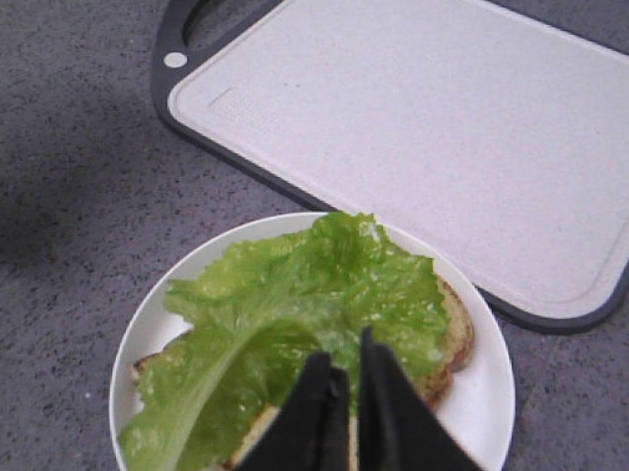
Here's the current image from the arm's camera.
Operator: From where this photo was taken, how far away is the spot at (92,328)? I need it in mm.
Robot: Roughly 325 mm.
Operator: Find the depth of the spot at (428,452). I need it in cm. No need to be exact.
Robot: Somewhere near 8 cm.
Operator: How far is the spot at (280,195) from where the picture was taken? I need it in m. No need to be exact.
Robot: It's 0.38 m away.
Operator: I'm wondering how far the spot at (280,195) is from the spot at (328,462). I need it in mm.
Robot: Straight line: 305 mm.
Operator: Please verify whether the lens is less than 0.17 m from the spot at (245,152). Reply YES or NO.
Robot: NO
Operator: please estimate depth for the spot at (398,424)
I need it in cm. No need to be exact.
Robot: Around 8 cm.
